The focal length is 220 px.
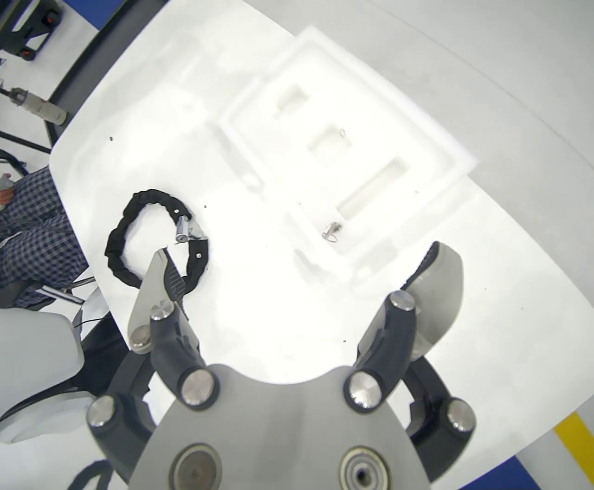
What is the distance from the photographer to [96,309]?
0.783 metres

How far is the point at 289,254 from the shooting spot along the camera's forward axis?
332mm

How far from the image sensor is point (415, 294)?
0.080 metres

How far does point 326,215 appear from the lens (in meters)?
0.286

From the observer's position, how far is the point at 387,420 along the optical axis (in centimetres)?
5.3

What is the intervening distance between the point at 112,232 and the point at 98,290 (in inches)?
22.94

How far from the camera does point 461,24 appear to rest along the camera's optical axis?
846 millimetres

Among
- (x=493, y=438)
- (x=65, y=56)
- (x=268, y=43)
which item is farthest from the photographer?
(x=65, y=56)

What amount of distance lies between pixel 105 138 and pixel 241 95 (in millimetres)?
349

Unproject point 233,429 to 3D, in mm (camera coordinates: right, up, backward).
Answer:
(-13, -47, -51)

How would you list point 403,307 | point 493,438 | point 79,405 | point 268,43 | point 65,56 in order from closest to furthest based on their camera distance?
point 403,307
point 493,438
point 268,43
point 79,405
point 65,56

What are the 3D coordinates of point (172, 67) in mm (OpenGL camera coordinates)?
(-241, 353, -446)

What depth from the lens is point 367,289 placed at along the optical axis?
295mm

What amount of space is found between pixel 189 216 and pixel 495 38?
1.386 m

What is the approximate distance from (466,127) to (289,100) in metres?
0.883

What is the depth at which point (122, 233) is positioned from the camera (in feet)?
1.373

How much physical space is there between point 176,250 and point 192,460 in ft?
1.275

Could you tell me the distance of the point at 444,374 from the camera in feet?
0.845

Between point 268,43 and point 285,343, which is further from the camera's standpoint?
point 268,43

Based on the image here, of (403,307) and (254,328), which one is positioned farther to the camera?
(254,328)

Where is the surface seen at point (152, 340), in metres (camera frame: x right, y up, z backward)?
(-0.048, -0.038, -0.076)

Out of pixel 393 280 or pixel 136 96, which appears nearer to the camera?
pixel 393 280

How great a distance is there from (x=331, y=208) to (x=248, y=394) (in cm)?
25.0
